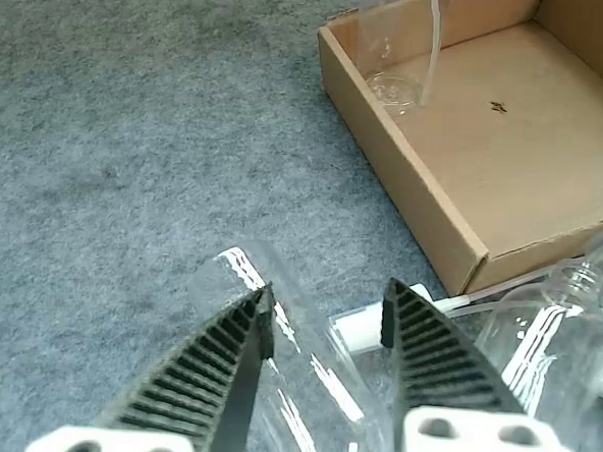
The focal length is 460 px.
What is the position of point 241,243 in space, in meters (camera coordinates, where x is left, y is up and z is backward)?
(0.029, -0.009, -0.225)

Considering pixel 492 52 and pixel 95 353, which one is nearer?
pixel 95 353

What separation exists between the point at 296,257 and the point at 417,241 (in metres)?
0.057

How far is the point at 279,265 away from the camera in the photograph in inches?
8.57

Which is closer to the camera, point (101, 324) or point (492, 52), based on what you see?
point (101, 324)

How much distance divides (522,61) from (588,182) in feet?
0.301

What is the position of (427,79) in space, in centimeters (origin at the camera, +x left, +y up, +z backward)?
(-7.4, 8.6, -27.4)

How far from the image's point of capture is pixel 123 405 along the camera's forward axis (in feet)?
0.278

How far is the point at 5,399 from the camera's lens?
19.1 cm

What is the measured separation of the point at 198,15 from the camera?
0.323 metres

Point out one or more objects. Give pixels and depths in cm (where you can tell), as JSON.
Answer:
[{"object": "cardboard box", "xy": [406, 187], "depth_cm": 20.9}, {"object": "grey tabletop", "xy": [122, 142], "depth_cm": 26.3}, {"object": "clear bottle", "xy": [300, 385]}]

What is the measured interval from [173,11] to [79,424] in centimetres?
27.1

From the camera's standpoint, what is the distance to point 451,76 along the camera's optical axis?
0.277 m

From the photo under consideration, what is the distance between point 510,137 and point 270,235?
14.0 centimetres

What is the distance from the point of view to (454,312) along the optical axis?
0.199 m

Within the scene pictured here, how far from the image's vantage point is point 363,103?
0.747 feet

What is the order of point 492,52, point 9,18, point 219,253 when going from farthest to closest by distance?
point 9,18
point 492,52
point 219,253

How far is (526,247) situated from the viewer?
0.175 meters
